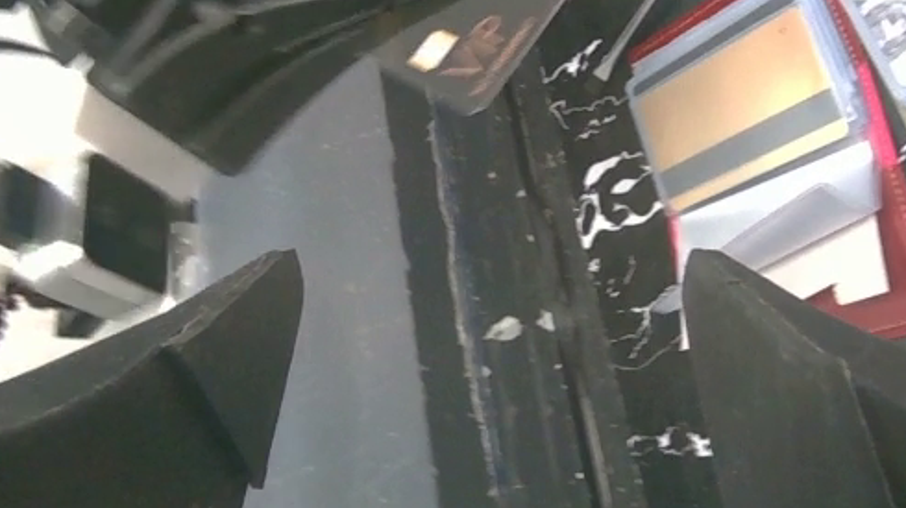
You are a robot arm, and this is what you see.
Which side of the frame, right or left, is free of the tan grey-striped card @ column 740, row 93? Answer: left
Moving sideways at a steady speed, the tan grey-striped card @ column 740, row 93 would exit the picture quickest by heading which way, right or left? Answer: right
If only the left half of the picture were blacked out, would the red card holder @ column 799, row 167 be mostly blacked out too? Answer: no
